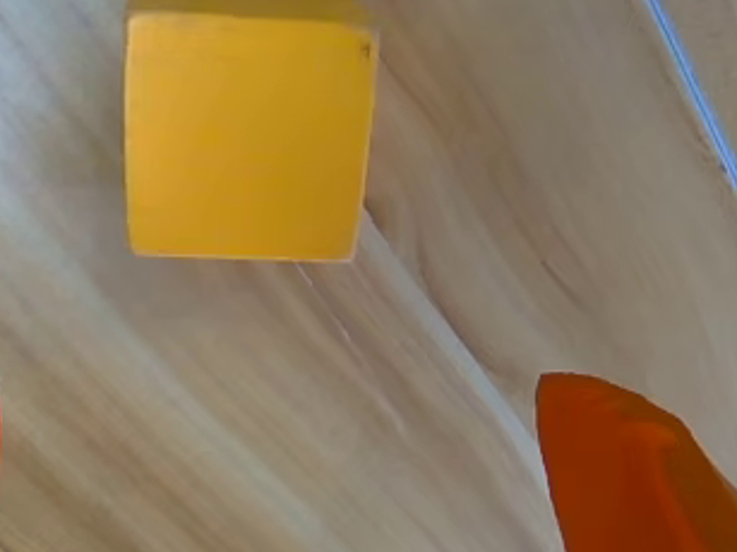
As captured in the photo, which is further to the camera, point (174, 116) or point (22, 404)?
point (22, 404)

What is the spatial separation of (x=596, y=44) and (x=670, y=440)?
9.6 cm

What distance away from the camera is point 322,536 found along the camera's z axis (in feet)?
0.770

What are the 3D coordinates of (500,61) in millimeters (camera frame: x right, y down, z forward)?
(25, -41, 192)

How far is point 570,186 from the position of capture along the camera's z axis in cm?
20.6

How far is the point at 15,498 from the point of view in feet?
0.707

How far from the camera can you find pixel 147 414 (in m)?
0.212

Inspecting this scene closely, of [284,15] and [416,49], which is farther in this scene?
[416,49]

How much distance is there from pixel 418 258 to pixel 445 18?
49 millimetres

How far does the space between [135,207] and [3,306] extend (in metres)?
0.064

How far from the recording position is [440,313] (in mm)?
213

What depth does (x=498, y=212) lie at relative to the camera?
0.675 feet

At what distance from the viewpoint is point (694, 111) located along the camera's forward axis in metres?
0.204

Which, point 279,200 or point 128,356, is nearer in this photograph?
point 279,200

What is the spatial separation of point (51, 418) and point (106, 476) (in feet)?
0.067

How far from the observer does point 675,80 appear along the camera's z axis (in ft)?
0.657

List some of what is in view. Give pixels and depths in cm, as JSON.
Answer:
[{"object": "yellow cube", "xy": [250, 118], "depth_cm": 14.7}]

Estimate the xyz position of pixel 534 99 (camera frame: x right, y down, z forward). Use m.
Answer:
(0.032, -0.035, 0.197)
